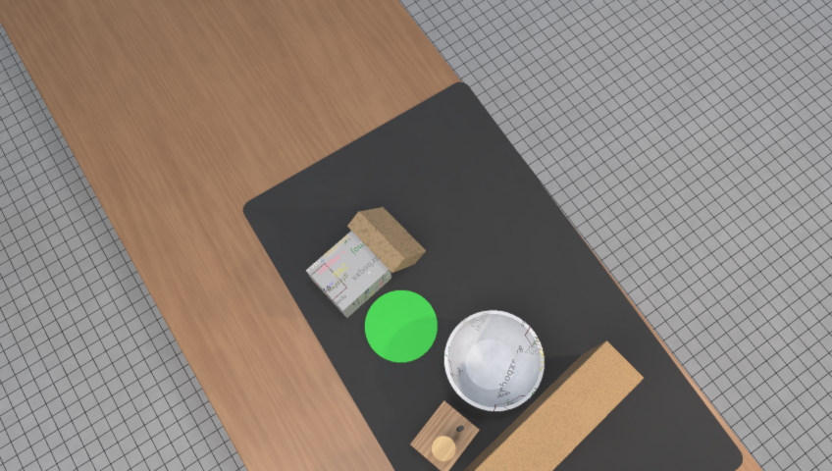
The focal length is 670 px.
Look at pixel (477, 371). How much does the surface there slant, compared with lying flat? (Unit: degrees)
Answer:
0
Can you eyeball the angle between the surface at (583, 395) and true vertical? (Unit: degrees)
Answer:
90
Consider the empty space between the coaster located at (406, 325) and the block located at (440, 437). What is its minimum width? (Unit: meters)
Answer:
0.069
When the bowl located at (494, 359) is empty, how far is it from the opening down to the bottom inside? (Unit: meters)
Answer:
0.051
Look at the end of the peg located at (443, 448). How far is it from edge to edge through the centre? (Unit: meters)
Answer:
0.030
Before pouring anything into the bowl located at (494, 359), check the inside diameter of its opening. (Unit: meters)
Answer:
0.122
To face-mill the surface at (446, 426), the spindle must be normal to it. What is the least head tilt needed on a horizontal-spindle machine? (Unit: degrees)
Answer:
90
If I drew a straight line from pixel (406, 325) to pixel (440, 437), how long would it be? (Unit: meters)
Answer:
0.177
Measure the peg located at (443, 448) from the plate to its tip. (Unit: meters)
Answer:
0.046
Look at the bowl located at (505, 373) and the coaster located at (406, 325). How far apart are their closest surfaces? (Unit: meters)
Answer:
0.037
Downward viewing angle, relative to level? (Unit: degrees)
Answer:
72
